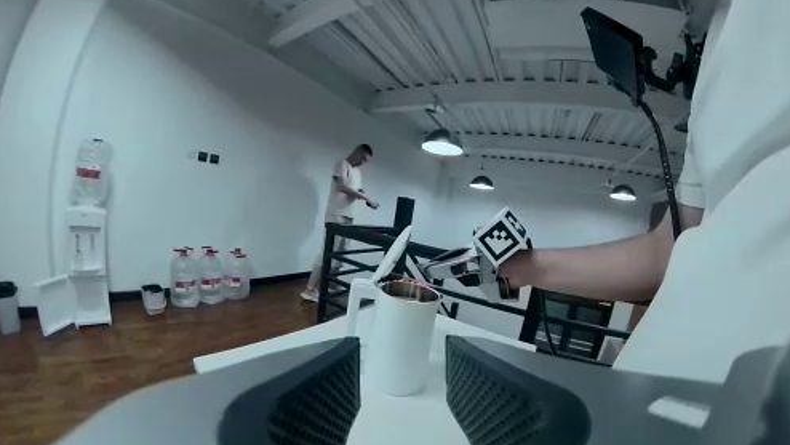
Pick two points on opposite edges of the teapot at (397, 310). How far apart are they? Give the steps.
Physical size ≈ 18.7 cm
Endpoints: (347, 301), (436, 317)
Size in pixels = √((436 - 347)² + (317 - 301)²) = 90 px
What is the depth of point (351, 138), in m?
3.40
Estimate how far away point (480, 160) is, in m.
4.94
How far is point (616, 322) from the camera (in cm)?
400.1
